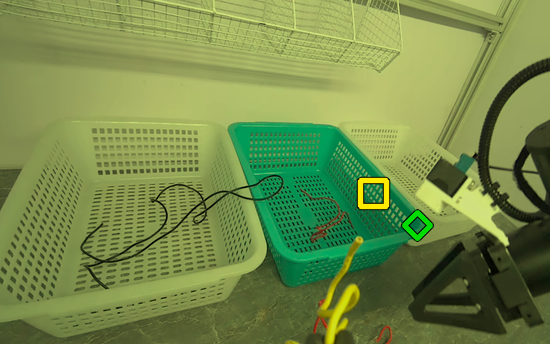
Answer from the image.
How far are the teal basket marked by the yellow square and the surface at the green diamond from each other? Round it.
Just about 12 cm.
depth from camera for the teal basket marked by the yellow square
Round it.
Depth: 56 cm.
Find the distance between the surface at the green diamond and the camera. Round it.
Depth: 45 cm.
